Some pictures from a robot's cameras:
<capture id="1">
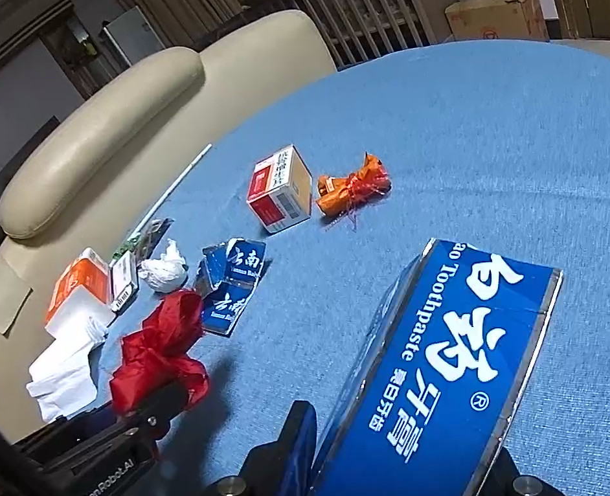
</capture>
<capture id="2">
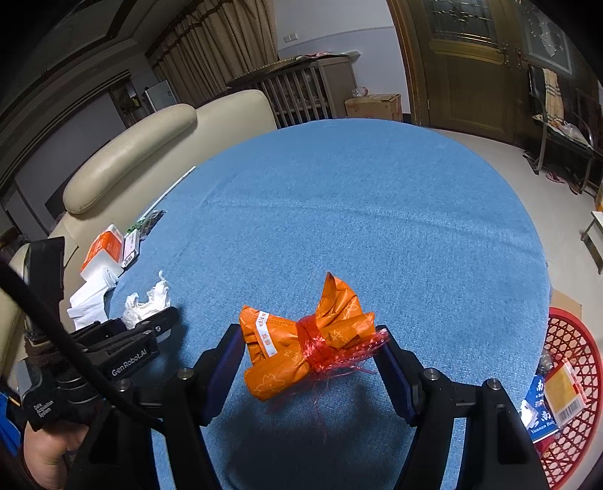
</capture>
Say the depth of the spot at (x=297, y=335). Approximately 107mm
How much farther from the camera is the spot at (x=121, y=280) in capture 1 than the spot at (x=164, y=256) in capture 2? 174mm
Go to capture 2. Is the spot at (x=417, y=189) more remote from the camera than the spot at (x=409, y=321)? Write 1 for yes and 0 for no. 1
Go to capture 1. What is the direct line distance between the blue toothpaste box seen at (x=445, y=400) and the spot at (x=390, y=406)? Approximately 12mm
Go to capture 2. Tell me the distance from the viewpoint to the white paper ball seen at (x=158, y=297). Approximately 190mm
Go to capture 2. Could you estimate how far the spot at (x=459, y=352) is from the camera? Approximately 136mm
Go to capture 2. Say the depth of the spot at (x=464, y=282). Approximately 171mm
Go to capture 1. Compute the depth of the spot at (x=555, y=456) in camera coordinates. Approximately 135mm
